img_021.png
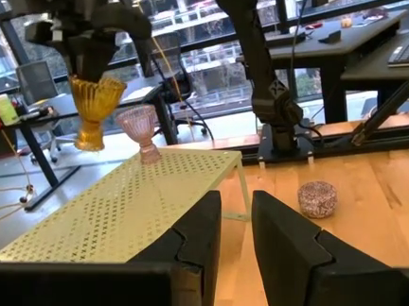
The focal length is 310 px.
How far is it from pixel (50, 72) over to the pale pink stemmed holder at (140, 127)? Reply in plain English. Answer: Going straight from pixel (50, 72) to the pale pink stemmed holder at (140, 127) covers 3.73 meters.
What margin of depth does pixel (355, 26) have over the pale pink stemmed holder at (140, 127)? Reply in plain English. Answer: The depth of pixel (355, 26) exceeds that of the pale pink stemmed holder at (140, 127) by 0.67 meters.
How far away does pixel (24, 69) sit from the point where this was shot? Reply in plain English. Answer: The range from the camera to pixel (24, 69) is 3.47 meters.
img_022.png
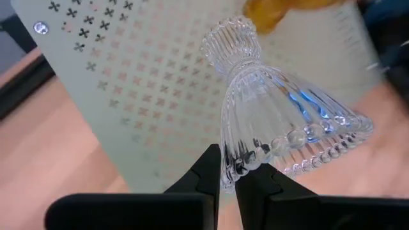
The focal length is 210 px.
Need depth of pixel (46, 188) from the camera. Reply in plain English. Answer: Looking through the camera, pixel (46, 188) is about 0.25 meters away.
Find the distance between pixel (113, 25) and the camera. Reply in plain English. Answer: In this image, the depth of pixel (113, 25) is roughly 0.16 meters.
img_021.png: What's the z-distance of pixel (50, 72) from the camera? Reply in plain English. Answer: From where the picture was taken, pixel (50, 72) is about 3.67 meters away.
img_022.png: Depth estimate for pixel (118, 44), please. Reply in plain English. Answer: The camera's distance to pixel (118, 44) comes out to 0.16 meters.
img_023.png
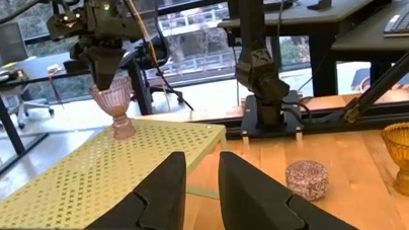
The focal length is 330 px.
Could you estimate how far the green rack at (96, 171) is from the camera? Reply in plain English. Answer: The green rack at (96, 171) lies at roughly 0.45 meters from the camera.
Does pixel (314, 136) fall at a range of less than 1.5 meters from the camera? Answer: yes
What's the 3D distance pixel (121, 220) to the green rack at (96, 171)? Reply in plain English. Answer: The distance from pixel (121, 220) to the green rack at (96, 171) is 0.42 meters.
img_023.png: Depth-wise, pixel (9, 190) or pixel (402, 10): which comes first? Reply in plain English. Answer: Of pixel (9, 190) and pixel (402, 10), the shallower in depth is pixel (402, 10).
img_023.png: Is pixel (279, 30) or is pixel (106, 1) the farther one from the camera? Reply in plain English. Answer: Between pixel (279, 30) and pixel (106, 1), the more distant from the lens is pixel (279, 30).
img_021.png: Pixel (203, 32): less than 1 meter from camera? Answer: no
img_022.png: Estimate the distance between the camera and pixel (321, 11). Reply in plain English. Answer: The estimated depth of pixel (321, 11) from the camera is 0.23 meters.
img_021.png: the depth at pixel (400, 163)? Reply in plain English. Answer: The distance between the lens and pixel (400, 163) is 0.59 meters.
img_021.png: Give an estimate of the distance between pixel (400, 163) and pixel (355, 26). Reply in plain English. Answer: The distance separating pixel (400, 163) and pixel (355, 26) is roughly 0.80 meters.
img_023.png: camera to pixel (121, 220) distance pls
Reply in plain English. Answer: The camera is separated from pixel (121, 220) by 0.06 meters.
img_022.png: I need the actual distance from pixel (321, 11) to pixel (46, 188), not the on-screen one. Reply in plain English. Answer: Going straight from pixel (321, 11) to pixel (46, 188) covers 0.39 meters.
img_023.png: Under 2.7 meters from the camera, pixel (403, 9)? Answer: yes
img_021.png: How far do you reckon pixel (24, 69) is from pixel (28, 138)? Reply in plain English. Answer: Taking depth into account, pixel (24, 69) and pixel (28, 138) are 1.10 meters apart.
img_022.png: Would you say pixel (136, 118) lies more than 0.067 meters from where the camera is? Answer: yes
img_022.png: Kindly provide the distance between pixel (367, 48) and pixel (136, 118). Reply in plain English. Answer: The Euclidean distance from pixel (367, 48) to pixel (136, 118) measures 0.29 meters.
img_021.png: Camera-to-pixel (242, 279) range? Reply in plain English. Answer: The picture puts pixel (242, 279) at a depth of 0.44 meters.
